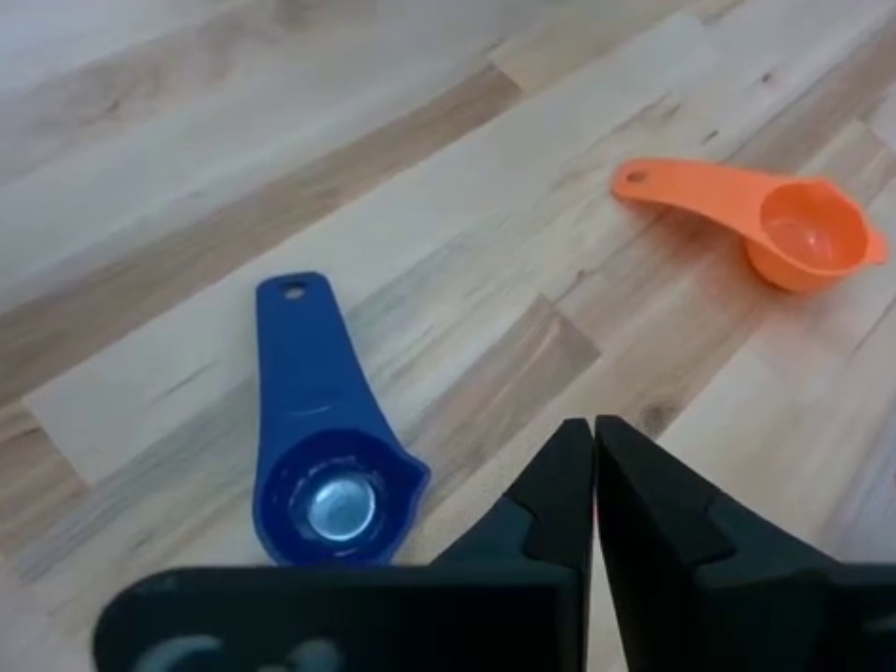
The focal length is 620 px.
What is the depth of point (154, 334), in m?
0.24
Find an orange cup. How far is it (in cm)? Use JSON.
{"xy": [813, 239], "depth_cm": 32.0}
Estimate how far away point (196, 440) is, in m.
0.23
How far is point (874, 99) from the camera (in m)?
0.41
